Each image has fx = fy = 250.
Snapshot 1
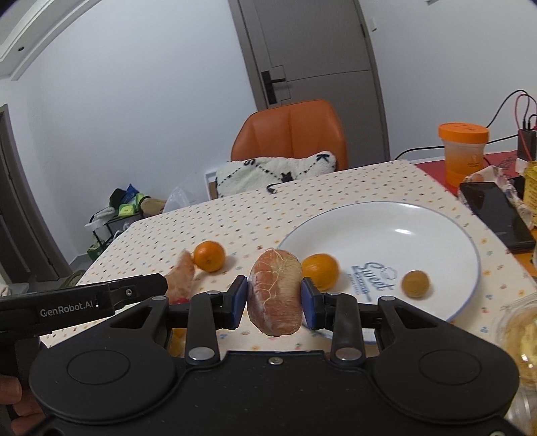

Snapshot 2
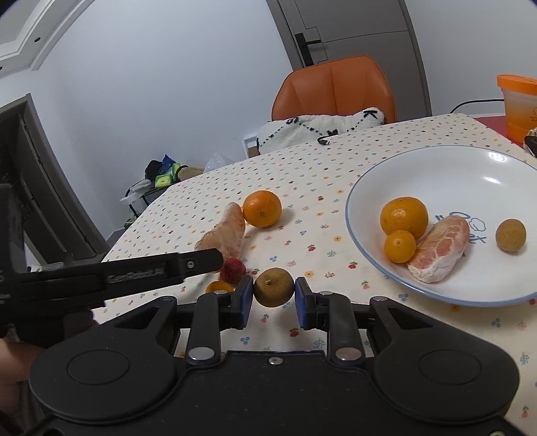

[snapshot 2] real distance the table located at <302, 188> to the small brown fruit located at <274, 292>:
9.1 inches
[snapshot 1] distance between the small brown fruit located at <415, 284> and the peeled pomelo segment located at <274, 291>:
5.7 inches
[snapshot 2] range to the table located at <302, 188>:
13.4 inches
